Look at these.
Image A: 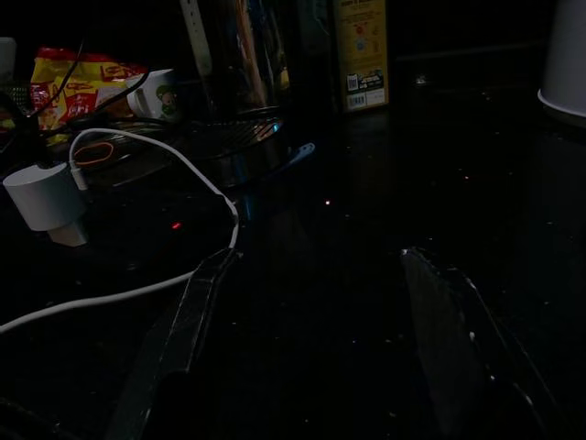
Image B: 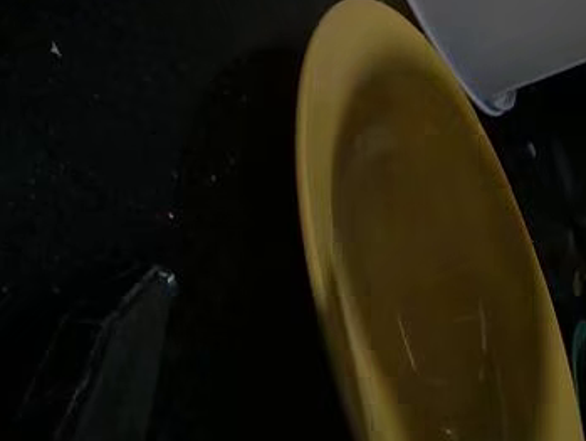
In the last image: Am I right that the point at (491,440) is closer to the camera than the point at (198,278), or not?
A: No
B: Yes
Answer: A: No
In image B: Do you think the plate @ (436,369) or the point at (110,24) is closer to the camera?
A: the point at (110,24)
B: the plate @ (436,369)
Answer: A: the point at (110,24)
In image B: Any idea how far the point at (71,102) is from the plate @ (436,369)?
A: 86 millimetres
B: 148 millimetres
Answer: B: 148 millimetres
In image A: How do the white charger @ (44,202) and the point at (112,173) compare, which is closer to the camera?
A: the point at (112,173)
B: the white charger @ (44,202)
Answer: B: the white charger @ (44,202)
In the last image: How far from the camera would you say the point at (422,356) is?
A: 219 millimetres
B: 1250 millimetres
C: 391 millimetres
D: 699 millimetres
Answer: A: 219 millimetres
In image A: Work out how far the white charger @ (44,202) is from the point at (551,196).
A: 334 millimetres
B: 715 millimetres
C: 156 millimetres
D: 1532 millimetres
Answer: A: 334 millimetres
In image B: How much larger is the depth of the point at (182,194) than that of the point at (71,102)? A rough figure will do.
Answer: 21 millimetres.
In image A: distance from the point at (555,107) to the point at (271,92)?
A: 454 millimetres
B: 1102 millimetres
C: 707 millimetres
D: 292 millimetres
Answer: D: 292 millimetres
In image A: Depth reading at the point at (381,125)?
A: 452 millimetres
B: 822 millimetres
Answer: A: 452 millimetres
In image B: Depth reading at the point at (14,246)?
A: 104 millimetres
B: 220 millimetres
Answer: A: 104 millimetres
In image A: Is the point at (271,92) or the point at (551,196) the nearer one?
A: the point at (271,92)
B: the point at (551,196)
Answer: B: the point at (551,196)
